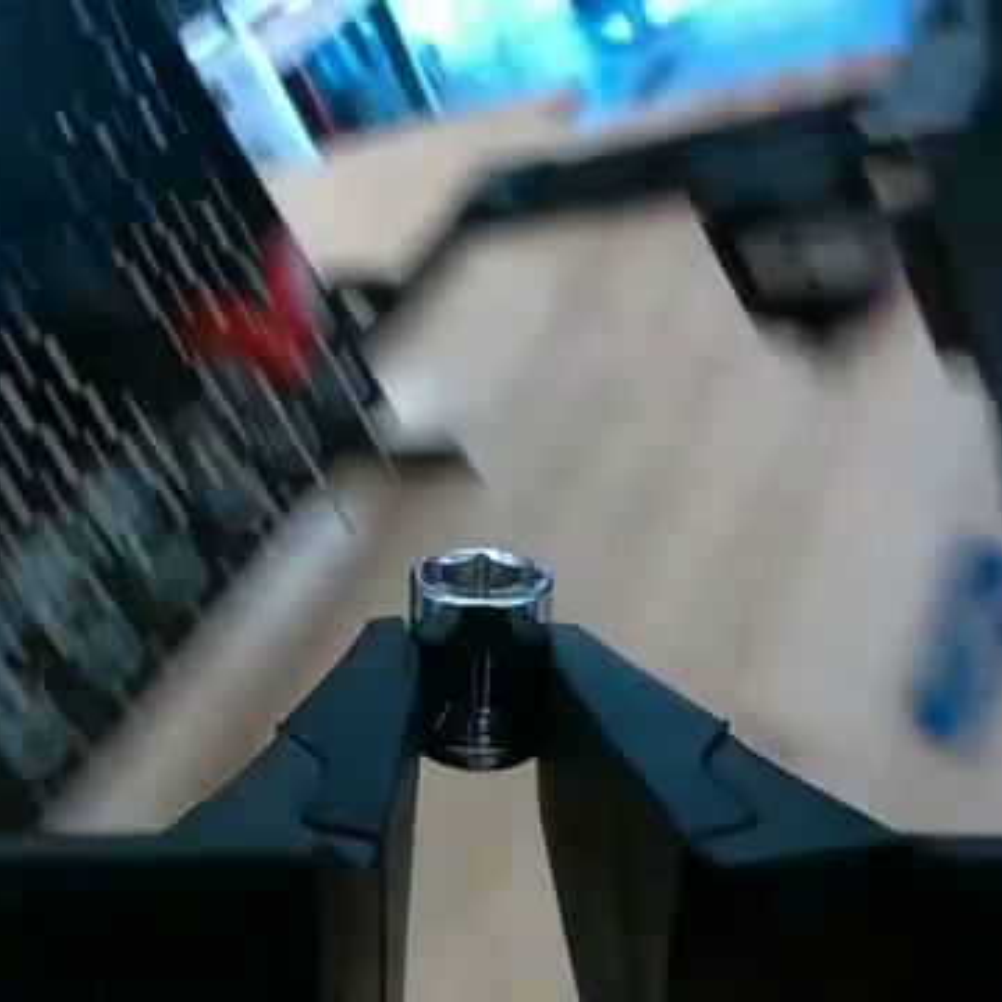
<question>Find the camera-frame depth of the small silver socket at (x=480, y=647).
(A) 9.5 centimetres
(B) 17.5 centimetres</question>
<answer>A</answer>
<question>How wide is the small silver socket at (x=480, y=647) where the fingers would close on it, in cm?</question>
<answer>1.2 centimetres</answer>
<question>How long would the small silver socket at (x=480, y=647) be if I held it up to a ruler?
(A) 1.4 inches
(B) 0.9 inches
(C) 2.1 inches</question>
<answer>B</answer>
